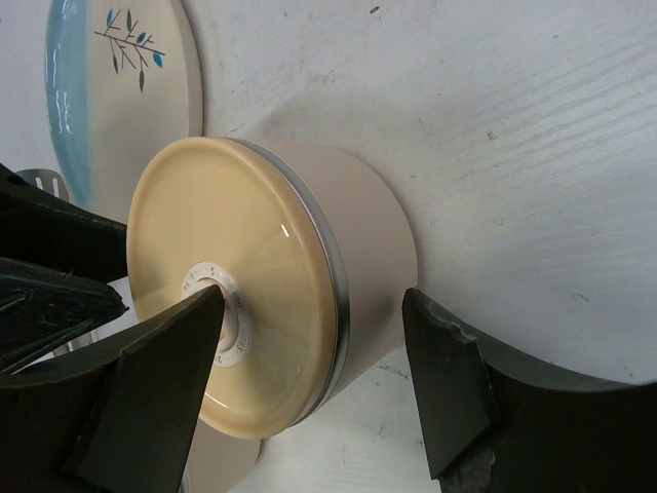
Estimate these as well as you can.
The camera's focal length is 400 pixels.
<question>The surface at (13, 223) from the surface at (255, 381), distance?</question>
<answer>about 143 mm</answer>
<question>Of the surface at (13, 223) and the surface at (641, 331), which lies nearer to the camera?</question>
<answer>the surface at (641, 331)</answer>
<question>What distance is the surface at (469, 78) from the camera at?</question>
<answer>about 149 mm</answer>
<question>I need the actual distance from the surface at (469, 78) to the surface at (641, 331), not the on-screen one.</question>
<answer>about 105 mm</answer>
<question>Between the surface at (526, 349) and the surface at (460, 50), what's the distance?</question>
<answer>about 116 mm</answer>
<question>Please report the distance between the lens and the surface at (255, 381).</question>
<answer>about 148 mm</answer>
<question>Give me the depth of the surface at (626, 305).</question>
<answer>about 131 mm</answer>
<question>Where along the depth axis is the surface at (460, 50), counting from the camera?</question>
<answer>about 150 mm</answer>
